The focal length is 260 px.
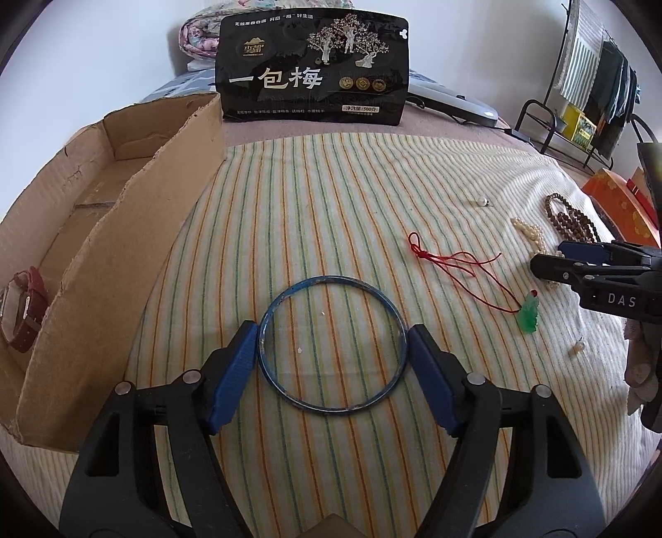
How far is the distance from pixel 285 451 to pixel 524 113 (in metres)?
2.14

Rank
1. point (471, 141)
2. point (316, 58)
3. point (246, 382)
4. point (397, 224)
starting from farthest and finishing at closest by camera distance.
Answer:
1. point (471, 141)
2. point (316, 58)
3. point (397, 224)
4. point (246, 382)

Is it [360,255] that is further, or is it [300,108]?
[300,108]

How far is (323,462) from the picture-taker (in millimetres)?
80

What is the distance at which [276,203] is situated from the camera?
0.17 metres

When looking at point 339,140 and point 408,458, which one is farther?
point 339,140

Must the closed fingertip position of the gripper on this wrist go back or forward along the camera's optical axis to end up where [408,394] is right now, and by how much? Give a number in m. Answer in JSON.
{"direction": "back", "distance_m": 0.030}

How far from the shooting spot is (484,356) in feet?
0.37

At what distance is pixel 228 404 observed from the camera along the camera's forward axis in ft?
0.23

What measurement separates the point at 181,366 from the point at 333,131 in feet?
0.86

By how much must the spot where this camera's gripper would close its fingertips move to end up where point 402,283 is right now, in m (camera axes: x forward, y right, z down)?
(0.006, 0.039, -0.022)

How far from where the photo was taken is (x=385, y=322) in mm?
122

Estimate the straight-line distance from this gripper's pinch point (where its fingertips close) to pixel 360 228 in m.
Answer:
0.07

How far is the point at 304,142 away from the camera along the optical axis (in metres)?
0.23

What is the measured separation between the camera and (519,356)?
111 millimetres

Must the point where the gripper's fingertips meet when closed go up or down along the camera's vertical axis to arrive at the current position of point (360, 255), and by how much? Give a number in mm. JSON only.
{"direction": "up", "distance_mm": 38}

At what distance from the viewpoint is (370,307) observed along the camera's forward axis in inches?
4.98

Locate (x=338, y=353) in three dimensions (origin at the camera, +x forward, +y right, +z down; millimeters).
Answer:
(111, 3, 42)

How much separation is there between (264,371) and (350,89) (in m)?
0.30

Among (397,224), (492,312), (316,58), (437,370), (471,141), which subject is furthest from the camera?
(471,141)

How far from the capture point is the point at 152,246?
0.371 feet

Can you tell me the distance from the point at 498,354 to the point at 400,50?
33.1 centimetres

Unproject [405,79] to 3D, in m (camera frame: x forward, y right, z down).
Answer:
(0.245, 0.090, -0.223)

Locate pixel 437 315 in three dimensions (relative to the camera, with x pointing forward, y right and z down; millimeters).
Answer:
(125, 57, 29)

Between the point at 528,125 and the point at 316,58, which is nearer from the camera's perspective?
the point at 316,58

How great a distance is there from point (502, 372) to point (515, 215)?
0.15 metres

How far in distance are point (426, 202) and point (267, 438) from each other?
0.18 m
